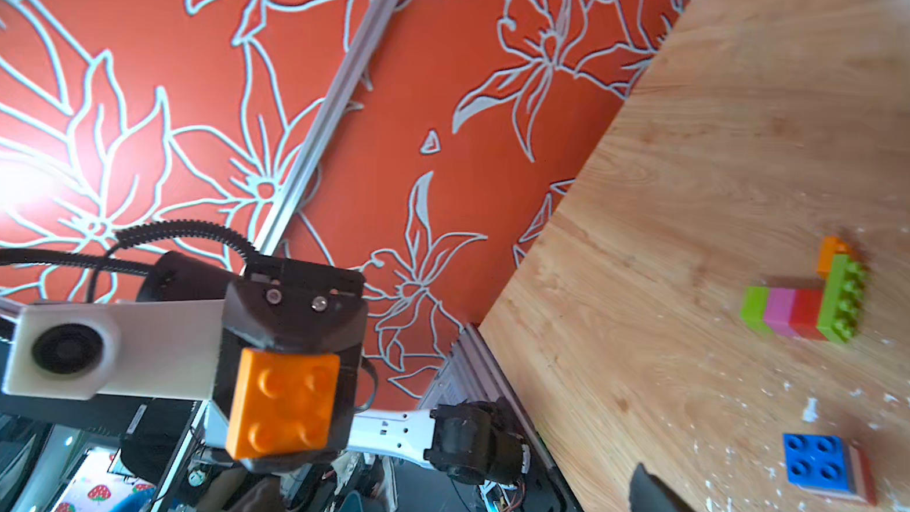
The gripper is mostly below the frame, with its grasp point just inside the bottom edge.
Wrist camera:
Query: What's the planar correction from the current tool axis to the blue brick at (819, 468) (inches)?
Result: To line the gripper up with the blue brick at (819, 468) in its own frame, it should move 10 inches to the right and 5 inches down.
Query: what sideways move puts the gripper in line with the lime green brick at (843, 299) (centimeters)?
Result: For the lime green brick at (843, 299): 31 centimeters to the right.
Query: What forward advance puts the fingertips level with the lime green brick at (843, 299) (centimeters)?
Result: About 22 centimeters along the axis.
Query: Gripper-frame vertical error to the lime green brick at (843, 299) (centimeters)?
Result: The TCP, moving up or down in the end effector's frame to center on the lime green brick at (843, 299), needs to go 7 centimeters down.
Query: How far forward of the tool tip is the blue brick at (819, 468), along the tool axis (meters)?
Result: Estimated 0.12 meters.
